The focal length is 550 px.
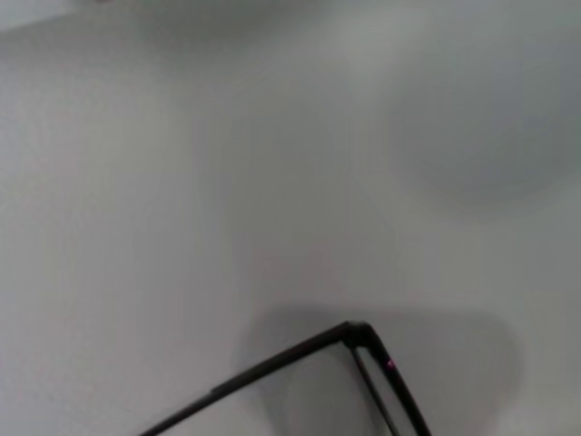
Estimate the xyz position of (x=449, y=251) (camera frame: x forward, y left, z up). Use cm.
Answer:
(21.8, -6.0, -1.3)

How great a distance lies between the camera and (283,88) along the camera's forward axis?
20.2 centimetres

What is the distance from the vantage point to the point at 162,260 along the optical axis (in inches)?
7.61

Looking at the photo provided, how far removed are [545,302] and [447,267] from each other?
0.152 feet

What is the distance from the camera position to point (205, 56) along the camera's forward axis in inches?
7.68

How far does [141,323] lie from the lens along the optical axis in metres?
0.19

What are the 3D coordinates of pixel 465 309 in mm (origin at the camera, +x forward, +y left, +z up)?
(220, -67, -36)

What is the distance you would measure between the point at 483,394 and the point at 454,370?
16 millimetres

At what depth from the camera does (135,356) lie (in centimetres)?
19.2

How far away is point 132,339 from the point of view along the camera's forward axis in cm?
19.2

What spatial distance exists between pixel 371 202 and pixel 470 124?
2.03 inches

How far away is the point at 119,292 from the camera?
19.0 centimetres

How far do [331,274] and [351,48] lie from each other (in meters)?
0.09

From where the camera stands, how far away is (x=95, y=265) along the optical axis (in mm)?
189

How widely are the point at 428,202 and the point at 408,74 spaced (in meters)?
0.05

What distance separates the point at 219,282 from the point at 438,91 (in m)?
0.11

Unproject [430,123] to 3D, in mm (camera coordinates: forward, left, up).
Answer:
(215, -52, 37)

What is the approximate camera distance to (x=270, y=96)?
201 millimetres
